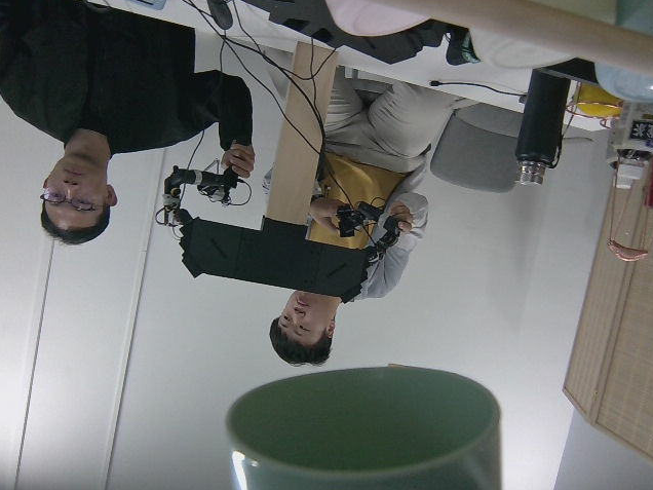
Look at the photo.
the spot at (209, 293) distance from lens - 2383 millimeters
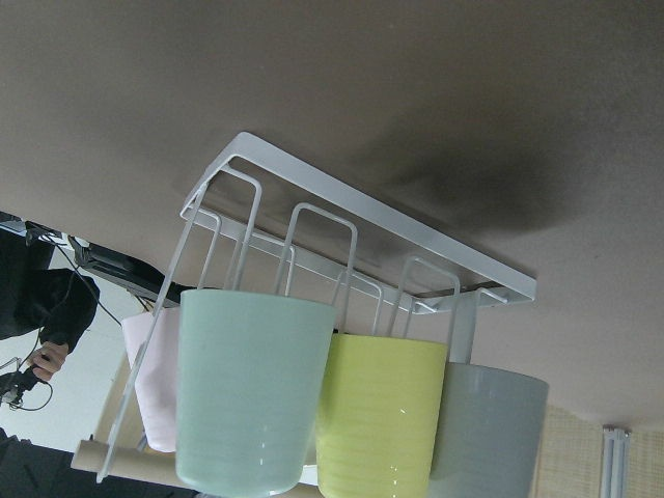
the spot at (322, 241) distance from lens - 371 millimeters
